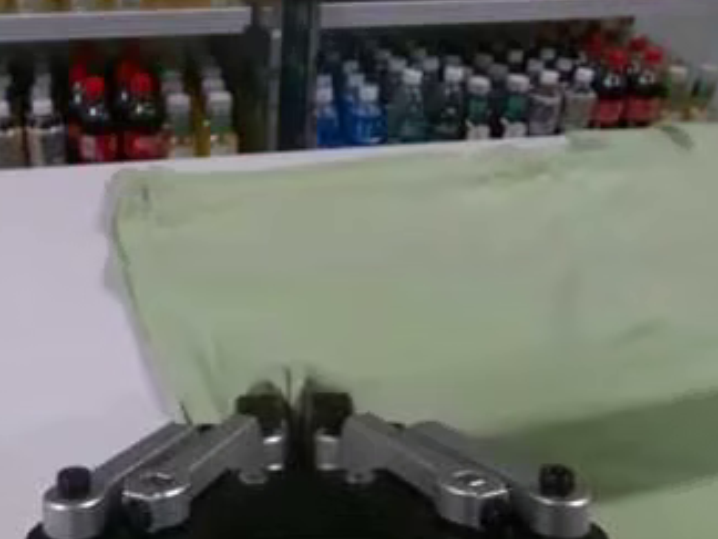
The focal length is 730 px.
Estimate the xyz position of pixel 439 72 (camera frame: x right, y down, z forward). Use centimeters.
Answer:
(14.7, -37.1, 139.4)

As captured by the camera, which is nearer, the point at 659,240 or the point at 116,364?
the point at 116,364

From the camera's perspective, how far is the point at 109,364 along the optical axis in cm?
30.7

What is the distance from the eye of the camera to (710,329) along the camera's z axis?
1.265ft

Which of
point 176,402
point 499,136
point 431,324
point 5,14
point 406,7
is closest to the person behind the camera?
point 176,402

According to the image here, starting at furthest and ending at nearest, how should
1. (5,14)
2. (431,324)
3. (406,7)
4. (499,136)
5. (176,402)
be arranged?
1. (499,136)
2. (406,7)
3. (5,14)
4. (431,324)
5. (176,402)

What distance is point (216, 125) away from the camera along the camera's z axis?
1.21m

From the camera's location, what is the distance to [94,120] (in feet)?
3.68

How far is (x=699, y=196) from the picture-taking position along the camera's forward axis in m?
0.52

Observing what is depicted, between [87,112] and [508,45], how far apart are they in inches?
35.07

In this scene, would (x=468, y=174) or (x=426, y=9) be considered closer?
(x=468, y=174)

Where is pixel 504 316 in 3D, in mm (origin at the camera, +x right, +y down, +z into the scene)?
(70, 22, 379)

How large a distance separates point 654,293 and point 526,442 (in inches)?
5.64

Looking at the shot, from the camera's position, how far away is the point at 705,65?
1539 mm

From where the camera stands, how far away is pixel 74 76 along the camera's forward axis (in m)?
1.13

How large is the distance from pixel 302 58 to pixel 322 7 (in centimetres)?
11.2

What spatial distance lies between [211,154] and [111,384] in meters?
0.97

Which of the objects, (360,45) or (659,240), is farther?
(360,45)

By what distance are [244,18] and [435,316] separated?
34.53 inches

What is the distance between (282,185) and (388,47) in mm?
1075

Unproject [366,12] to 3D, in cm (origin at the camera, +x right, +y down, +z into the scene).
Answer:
(1.0, -41.6, 117.9)

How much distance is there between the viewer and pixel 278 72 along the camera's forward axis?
3.618 ft

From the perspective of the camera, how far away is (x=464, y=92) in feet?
4.46
